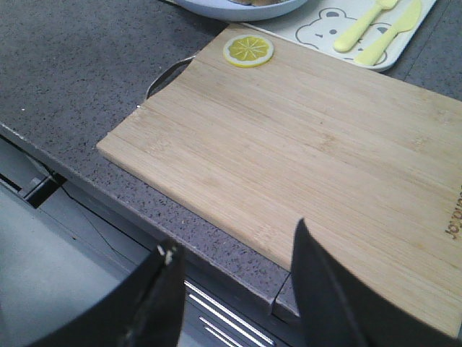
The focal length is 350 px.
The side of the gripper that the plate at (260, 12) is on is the right.
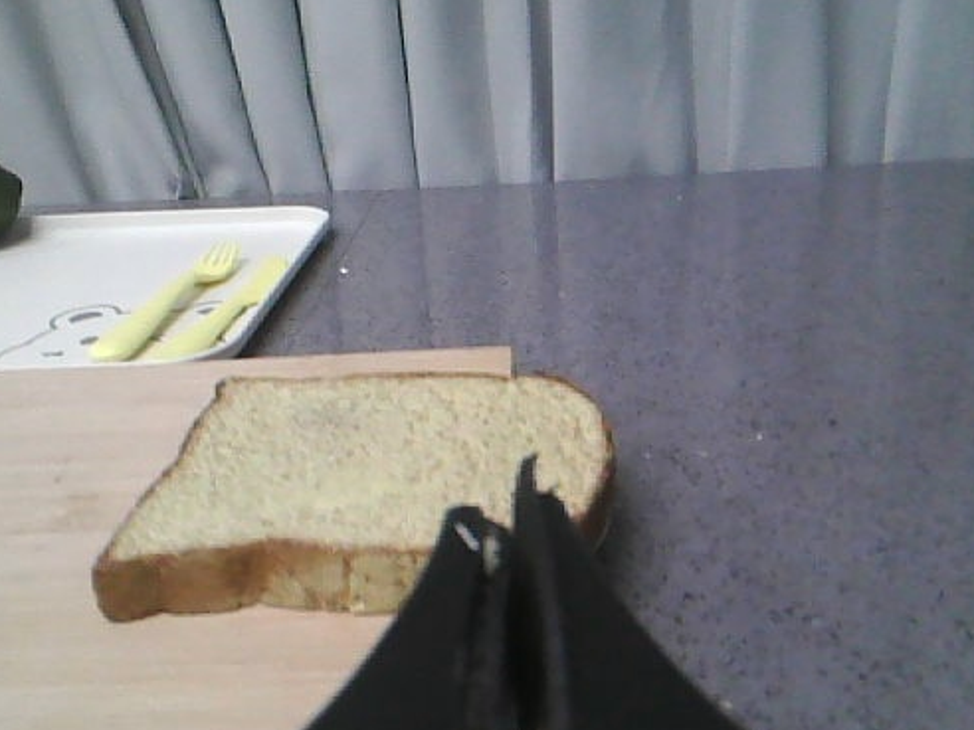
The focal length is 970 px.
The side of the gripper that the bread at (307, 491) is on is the left.
